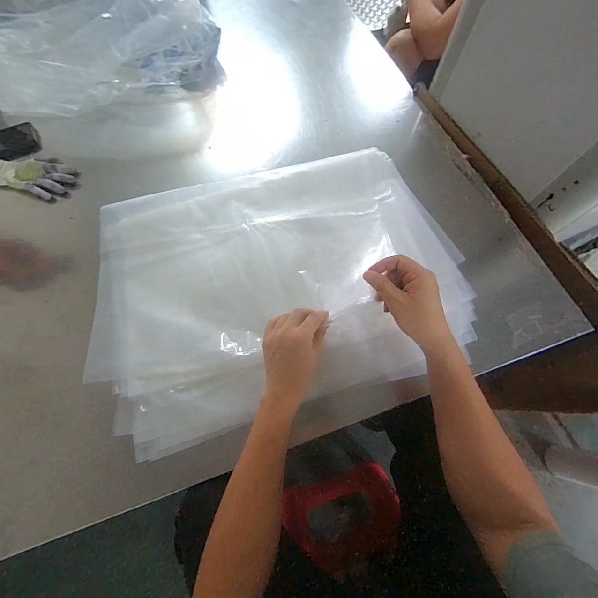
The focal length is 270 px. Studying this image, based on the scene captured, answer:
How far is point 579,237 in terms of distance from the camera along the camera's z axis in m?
1.470

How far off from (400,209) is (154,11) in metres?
0.730

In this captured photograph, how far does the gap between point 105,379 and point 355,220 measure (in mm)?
529

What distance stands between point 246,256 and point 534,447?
147.5 cm

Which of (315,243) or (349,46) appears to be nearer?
(315,243)

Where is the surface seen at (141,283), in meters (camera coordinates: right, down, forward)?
(-0.300, -0.029, 0.520)

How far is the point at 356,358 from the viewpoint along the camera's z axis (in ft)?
1.508

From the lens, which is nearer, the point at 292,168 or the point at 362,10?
the point at 292,168

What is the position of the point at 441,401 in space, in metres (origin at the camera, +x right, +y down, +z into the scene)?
(0.183, 0.132, 0.352)

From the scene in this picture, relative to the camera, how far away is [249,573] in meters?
0.303

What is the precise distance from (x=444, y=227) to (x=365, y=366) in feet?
1.187

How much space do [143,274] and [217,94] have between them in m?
0.707

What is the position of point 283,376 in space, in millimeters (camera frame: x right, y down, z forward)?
(-22, 109, 383)

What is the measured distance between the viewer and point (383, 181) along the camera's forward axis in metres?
0.582

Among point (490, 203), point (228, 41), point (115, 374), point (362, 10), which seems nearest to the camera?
point (115, 374)

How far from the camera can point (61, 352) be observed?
1.677 ft

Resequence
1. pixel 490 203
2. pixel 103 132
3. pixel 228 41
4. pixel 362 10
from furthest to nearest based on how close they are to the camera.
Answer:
pixel 362 10 > pixel 228 41 > pixel 103 132 > pixel 490 203

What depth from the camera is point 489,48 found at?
53.6cm

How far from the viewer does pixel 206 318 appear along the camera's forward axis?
0.492 metres

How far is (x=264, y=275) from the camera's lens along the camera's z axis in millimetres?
518

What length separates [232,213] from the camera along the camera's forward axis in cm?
56.9

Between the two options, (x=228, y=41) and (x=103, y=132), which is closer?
(x=103, y=132)

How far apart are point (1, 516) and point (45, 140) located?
2.791 ft
